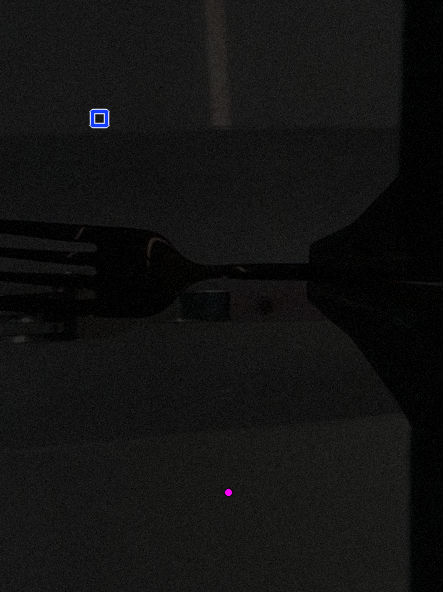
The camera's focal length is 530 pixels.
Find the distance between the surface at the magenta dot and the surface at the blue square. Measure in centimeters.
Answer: 14.0 cm
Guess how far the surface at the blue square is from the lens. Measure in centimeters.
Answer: 17.9 cm
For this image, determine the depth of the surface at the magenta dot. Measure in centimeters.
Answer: 19.6 cm
